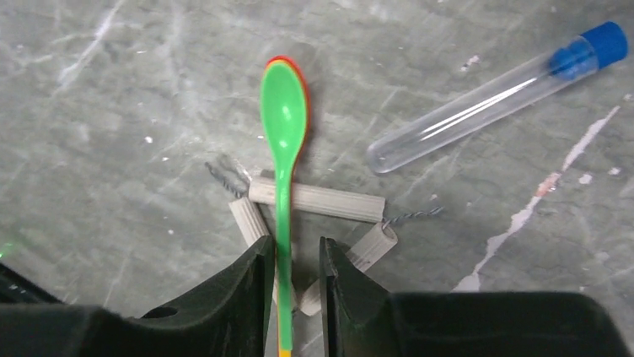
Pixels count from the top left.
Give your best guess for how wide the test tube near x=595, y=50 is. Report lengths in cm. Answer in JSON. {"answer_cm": 1.3}
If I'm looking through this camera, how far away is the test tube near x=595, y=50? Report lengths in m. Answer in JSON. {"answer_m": 0.108}
